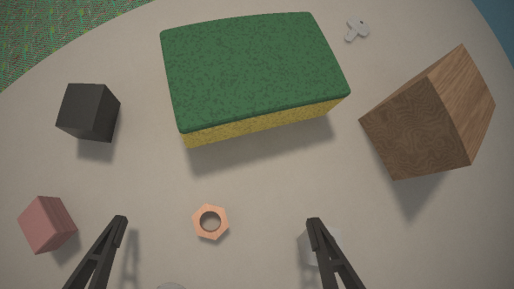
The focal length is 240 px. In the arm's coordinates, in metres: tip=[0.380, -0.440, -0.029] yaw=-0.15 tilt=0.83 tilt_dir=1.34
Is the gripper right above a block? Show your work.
Block: at (432, 119)
Spot straight below the gripper: (213, 219)
Offset right in the picture ≈ 0.121 m
Offset up in the picture ≈ 0.051 m
Picture right, in the arm's axes = (cos(yaw), sin(yaw)) = (cos(-0.15), sin(-0.15)) = (0.989, -0.149)
Picture up, in the arm's axes = (-sin(yaw), cos(yaw)) = (0.149, 0.989)
Move = offset right × picture right + offset up × picture up = 0.121 × (0.989, -0.149) + 0.051 × (0.149, 0.989) = (0.127, 0.032) m
Goal = tip + move = (0.380, -0.440) + (0.127, 0.032) = (0.507, -0.408) m
Distance to move = √(0.127² + 0.032²) = 0.131 m
Lined up (within 0.02 m)? 0.131 ≥ 0.02, so no
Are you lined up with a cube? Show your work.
Cube: at (89, 111)
Spot straight below the gripper: (213, 219)
Offset right in the picture ≈ -0.074 m
Offset up in the picture ≈ 0.059 m
Picture right, in the arm's axes = (cos(yaw), sin(yaw)) = (cos(-0.15), sin(-0.15)) = (0.989, -0.149)
Picture up, in the arm's axes = (-sin(yaw), cos(yaw)) = (0.149, 0.989)
Move = offset right × picture right + offset up × picture up = -0.074 × (0.989, -0.149) + 0.059 × (0.149, 0.989) = (-0.064, 0.069) m
Goal = tip + move = (0.380, -0.440) + (-0.064, 0.069) = (0.316, -0.371) m
Distance to move = √((-0.064)² + 0.069²) = 0.094 m
Lined up (within 0.02 m)? 0.094 ≥ 0.02, so no
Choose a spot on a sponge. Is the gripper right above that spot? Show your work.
Sponge: at (249, 75)
Spot straight below the gripper: (213, 219)
Offset right in the picture ≈ 0.017 m
Offset up in the picture ≈ 0.076 m
Picture right, in the arm's axes = (cos(yaw), sin(yaw)) = (cos(-0.15), sin(-0.15)) = (0.989, -0.149)
Picture up, in the arm's axes = (-sin(yaw), cos(yaw)) = (0.149, 0.989)
Move = offset right × picture right + offset up × picture up = 0.017 × (0.989, -0.149) + 0.076 × (0.149, 0.989) = (0.028, 0.073) m
Goal = tip + move = (0.380, -0.440) + (0.028, 0.073) = (0.408, -0.367) m
Distance to move = √(0.028² + 0.073²) = 0.078 m
Lined up (within 0.02 m)? 0.078 ≥ 0.02, so no
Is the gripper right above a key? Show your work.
Key: at (356, 28)
Spot straight below the gripper: (213, 219)
Offset right in the picture ≈ 0.129 m
Offset up in the picture ≈ 0.165 m
Picture right, in the arm's axes = (cos(yaw), sin(yaw)) = (cos(-0.15), sin(-0.15)) = (0.989, -0.149)
Picture up, in the arm's axes = (-sin(yaw), cos(yaw)) = (0.149, 0.989)
Move = offset right × picture right + offset up × picture up = 0.129 × (0.989, -0.149) + 0.165 × (0.149, 0.989) = (0.152, 0.144) m
Goal = tip + move = (0.380, -0.440) + (0.152, 0.144) = (0.532, -0.296) m
Distance to move = √(0.152² + 0.144²) = 0.209 m
Lined up (within 0.02 m)? 0.209 ≥ 0.02, so no
